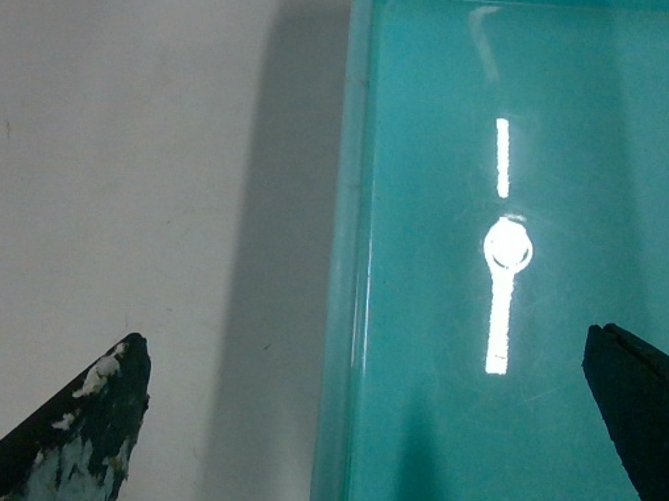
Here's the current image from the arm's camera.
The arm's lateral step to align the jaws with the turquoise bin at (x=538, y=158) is 69 mm right.
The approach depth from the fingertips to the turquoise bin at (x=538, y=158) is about 102 mm.
